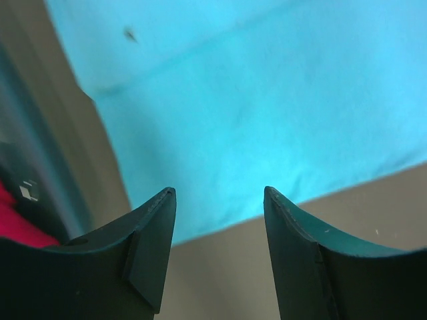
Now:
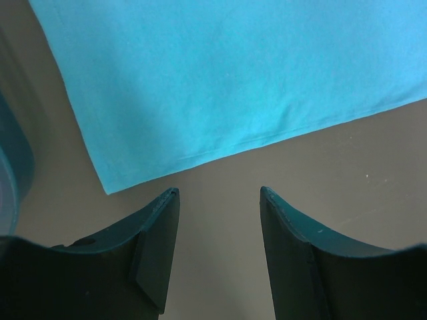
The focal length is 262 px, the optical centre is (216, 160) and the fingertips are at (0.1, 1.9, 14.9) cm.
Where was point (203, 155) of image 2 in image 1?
[229, 218]
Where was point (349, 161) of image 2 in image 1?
[357, 220]
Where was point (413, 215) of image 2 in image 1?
out of view
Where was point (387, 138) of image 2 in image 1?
[390, 198]
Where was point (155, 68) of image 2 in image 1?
[189, 148]
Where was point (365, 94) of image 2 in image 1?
[365, 162]
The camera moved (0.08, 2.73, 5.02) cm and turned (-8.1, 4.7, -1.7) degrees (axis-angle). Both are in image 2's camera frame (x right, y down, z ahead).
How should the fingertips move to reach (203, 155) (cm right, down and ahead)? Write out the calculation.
Same point in image 1: (229, 218)
Lens distortion: small
With the camera's turn undone = (229, 218) rotated by (8.1, -4.7, 1.7) degrees = (206, 180)
Parallax in y = 180 - 155 = 25 px
Pixels from centre = 180 - 160 = 20 px
Depth = (focal length * move down - pixels from centre * move ahead) / parallax = (262 * 2.73 - 20 * 5.02) / 25 = (715.26 - 100.4) / 25 = 614.86 / 25 = 24.6 cm
Right of the camera = (x - centre x) * depth / focal length = (203 - 216) * 24.6 / 262 = -1.2 cm
Down from the camera = (y - centre y) * depth / focal length = (155 - 160) * 24.6 / 262 = -0.5 cm
From the fingertips = (right, down, depth) - fingertips = (-1.2, -0.5, 24.6) - (0.1, 1.9, 14.9) = (-1.3, -2.4, 9.7) cm
Between the fingers? no
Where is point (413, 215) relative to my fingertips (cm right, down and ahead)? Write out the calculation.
Same point in image 1: out of view, so can't triangulate
Depth ~ 27.5 cm
Right of the camera ~ 21.0 cm
Down from the camera ~ 5.9 cm
From the fingertips = (right, down, depth) - fingertips = (21.0, 5.9, 27.5) - (0.1, 1.9, 14.9) = (20.9, 4.0, 12.6) cm
Between the fingers? no
